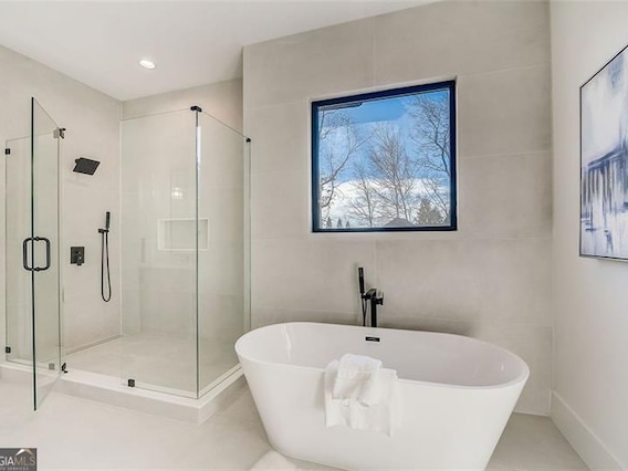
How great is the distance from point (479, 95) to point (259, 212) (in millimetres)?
1826

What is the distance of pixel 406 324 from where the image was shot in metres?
2.14

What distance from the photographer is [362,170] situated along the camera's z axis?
92.7 inches

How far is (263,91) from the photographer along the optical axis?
2.54m

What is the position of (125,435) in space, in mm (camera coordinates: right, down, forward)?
(-1089, 1155, 1769)

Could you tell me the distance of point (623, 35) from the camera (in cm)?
127

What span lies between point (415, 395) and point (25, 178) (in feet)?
10.1

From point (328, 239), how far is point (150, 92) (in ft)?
9.05

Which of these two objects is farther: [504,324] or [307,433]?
[504,324]

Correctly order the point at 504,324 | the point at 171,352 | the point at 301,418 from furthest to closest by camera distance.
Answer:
1. the point at 171,352
2. the point at 504,324
3. the point at 301,418

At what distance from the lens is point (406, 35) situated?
2.16 meters

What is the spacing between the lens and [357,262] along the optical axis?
227 centimetres

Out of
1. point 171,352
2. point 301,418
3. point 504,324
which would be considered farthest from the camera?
point 171,352

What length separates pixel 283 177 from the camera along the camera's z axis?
2461 mm

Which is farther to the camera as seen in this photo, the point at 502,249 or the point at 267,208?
the point at 267,208

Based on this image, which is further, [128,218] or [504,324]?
[128,218]

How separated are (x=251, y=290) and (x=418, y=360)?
1.40m

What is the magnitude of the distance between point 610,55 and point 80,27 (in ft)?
11.3

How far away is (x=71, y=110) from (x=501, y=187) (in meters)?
3.94

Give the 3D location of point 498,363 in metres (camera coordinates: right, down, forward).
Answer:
(1.00, 0.69, 1.61)

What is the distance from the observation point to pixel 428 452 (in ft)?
4.30

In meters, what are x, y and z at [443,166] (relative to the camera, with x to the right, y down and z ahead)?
(0.94, -0.50, 2.14)

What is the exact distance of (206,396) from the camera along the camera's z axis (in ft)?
6.66
